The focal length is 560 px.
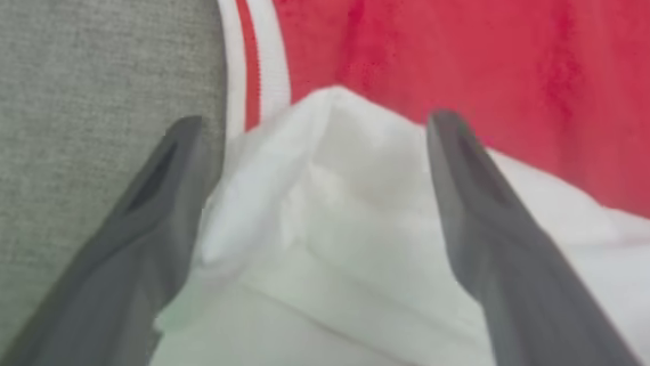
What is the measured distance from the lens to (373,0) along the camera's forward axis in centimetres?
15.7

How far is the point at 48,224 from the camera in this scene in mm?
128

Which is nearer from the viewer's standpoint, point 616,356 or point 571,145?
point 616,356

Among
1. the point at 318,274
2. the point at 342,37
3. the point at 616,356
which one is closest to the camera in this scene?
the point at 616,356

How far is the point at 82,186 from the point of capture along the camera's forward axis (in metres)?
0.132

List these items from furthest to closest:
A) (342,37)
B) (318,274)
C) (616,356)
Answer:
(342,37) → (318,274) → (616,356)

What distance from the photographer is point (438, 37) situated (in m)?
0.166

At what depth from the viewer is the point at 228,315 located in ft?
0.420

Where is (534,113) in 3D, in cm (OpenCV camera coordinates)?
(6.7, -2.2, 17.7)

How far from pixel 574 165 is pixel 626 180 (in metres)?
0.021

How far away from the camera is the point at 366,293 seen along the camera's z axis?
0.413 feet

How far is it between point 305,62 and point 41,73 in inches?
2.55

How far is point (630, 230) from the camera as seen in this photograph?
13.6 cm

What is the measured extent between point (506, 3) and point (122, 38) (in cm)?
12.5

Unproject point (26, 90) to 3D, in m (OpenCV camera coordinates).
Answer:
(-0.071, -0.022, 0.134)

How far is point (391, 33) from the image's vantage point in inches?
6.15

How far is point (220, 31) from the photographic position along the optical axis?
6.07 inches

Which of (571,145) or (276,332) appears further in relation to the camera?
(571,145)

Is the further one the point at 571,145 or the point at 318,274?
the point at 571,145

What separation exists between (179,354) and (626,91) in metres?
0.168

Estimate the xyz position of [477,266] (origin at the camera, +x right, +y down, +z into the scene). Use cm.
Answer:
(2.2, 1.2, 8.2)

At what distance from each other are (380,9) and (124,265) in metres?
0.109

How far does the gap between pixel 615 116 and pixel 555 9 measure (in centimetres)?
4.2
